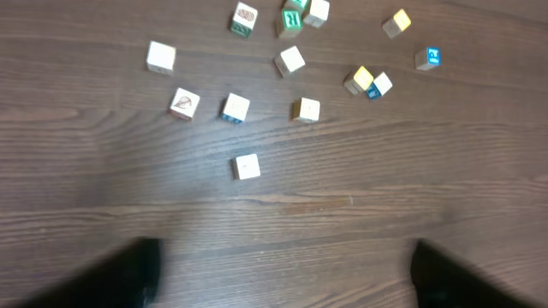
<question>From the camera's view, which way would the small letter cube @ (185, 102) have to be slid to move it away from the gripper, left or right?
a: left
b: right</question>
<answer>a</answer>
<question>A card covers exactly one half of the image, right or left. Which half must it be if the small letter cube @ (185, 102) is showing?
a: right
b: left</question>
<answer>a</answer>
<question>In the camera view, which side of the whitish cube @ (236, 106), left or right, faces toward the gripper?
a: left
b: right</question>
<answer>b</answer>
